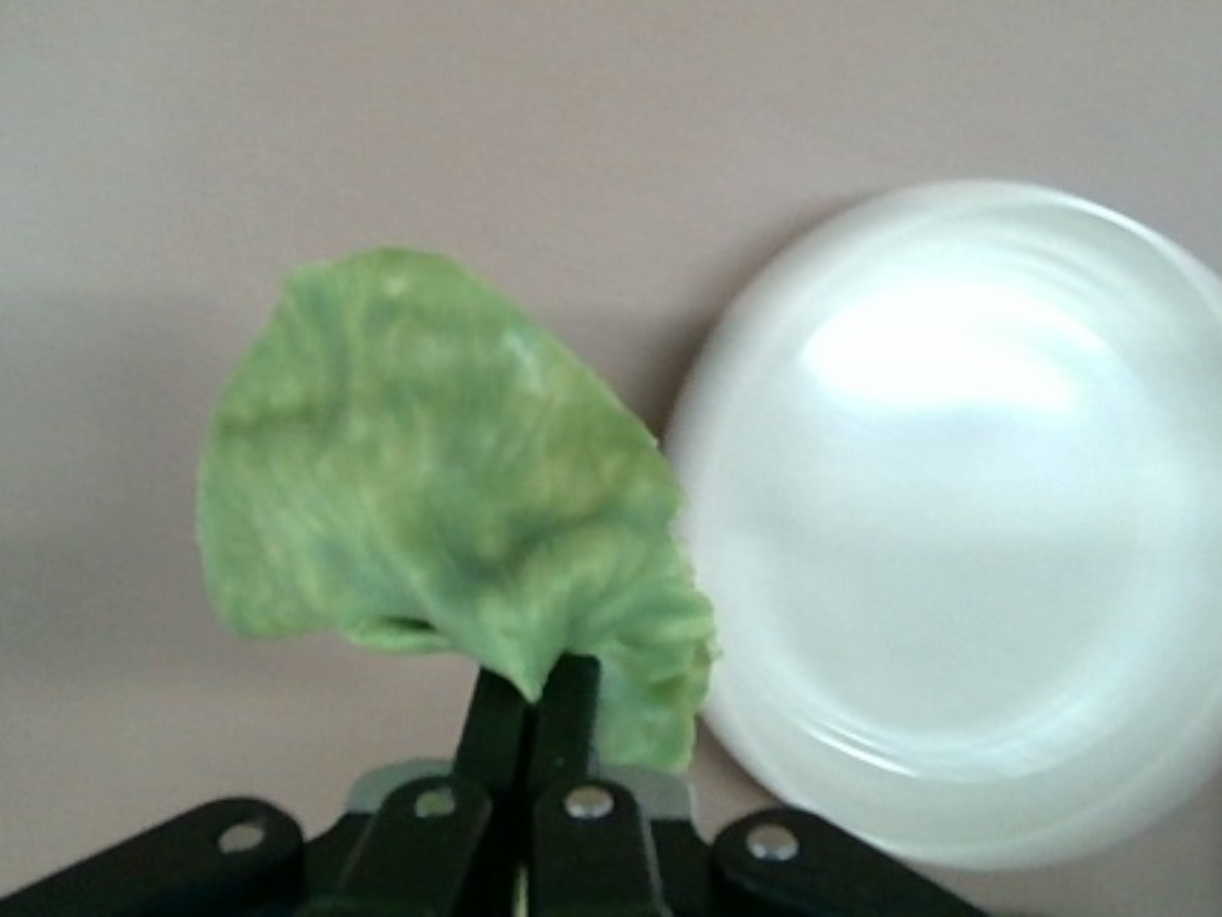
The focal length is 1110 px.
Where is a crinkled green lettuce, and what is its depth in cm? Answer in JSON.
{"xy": [423, 481], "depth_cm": 15.5}
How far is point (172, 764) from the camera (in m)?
0.303
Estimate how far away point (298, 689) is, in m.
0.309
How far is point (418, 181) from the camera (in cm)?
31.0
